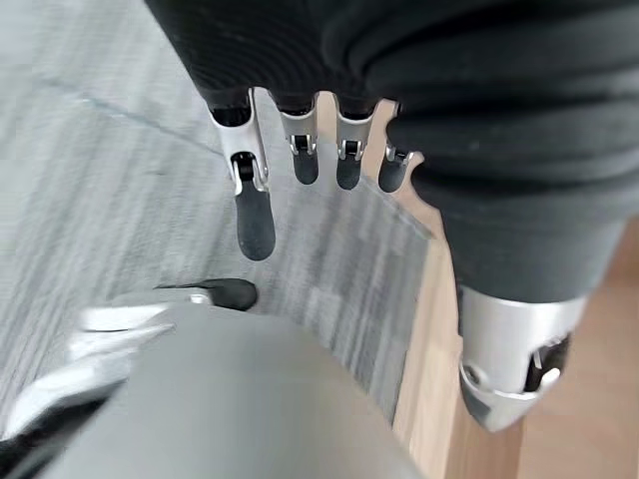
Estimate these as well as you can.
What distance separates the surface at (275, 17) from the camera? around 5.9 cm
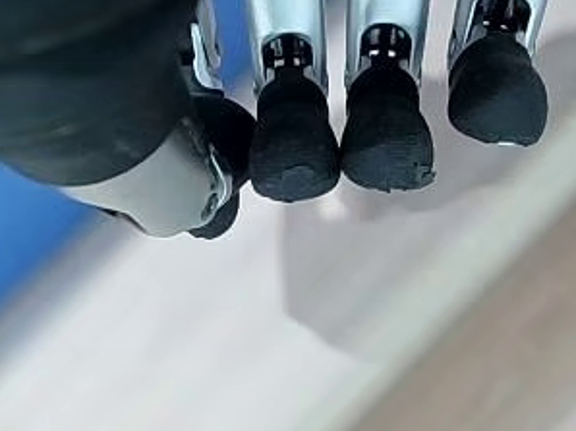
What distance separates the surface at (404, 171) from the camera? around 11.5 cm
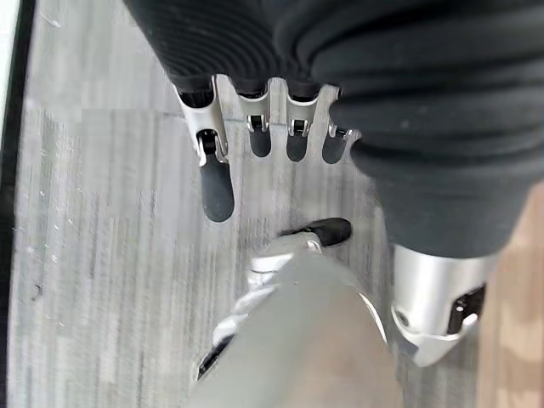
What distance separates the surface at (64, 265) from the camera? around 65.0 cm
